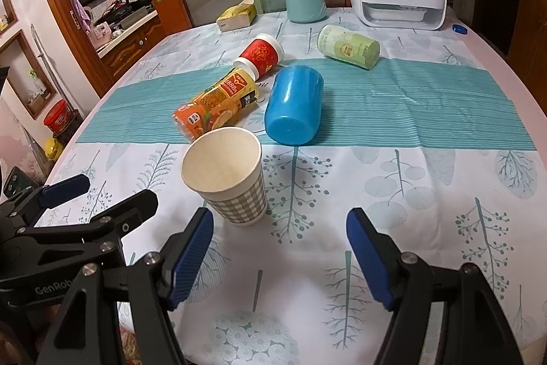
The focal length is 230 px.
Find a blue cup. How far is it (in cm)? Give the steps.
Location: (292, 116)
Endpoints: (268, 101), (321, 109)
Span in the image = sqrt((321 - 268)^2 + (109 - 101)^2) = 54 px
Physical span: about 6.5 cm
Depth = focal length * physical span / span in the image = 230 * 6.5 / 54 = 27.7 cm
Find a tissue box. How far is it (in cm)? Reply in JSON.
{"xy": [239, 16], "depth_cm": 61.1}
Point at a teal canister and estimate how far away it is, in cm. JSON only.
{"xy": [305, 2], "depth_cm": 53.0}
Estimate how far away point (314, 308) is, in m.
0.17
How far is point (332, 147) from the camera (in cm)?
28.4
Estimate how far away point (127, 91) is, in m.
0.54
